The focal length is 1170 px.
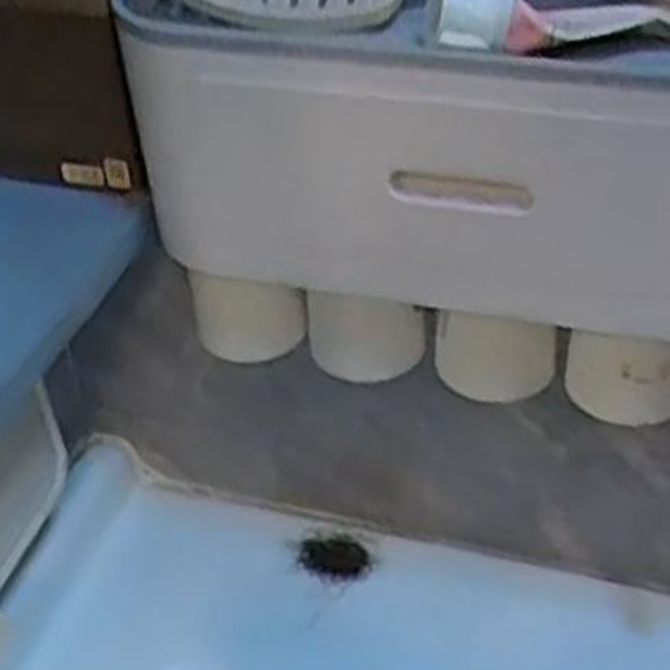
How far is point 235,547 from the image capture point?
2.640ft

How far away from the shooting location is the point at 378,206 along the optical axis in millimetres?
548

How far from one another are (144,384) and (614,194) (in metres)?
0.43

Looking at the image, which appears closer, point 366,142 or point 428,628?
point 366,142

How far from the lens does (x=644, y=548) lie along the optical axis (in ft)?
2.51

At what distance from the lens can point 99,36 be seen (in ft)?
1.97

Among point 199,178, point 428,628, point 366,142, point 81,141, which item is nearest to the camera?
point 366,142

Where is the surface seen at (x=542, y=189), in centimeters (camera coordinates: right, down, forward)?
(9.0, -6.2, 50.7)

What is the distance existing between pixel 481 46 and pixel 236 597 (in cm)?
42.4

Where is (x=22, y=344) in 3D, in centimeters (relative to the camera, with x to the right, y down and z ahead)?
(-16.7, 0.5, 62.2)

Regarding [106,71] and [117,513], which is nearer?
[106,71]

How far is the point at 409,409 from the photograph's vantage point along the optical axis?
29.14 inches

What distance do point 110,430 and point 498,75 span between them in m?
0.49

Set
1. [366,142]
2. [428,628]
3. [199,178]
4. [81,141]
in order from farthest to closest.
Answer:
1. [428,628]
2. [81,141]
3. [199,178]
4. [366,142]

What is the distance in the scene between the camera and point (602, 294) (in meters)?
0.53

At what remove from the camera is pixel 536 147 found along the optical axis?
1.640 ft

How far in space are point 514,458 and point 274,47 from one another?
0.33 meters

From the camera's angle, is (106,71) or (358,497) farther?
(358,497)

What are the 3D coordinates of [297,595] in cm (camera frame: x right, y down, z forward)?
(-2.5, 17.5, 77.6)

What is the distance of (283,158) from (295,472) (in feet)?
1.11

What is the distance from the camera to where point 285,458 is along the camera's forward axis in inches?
32.60

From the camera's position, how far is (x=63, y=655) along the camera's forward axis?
0.70 meters

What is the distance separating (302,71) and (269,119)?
2.8cm
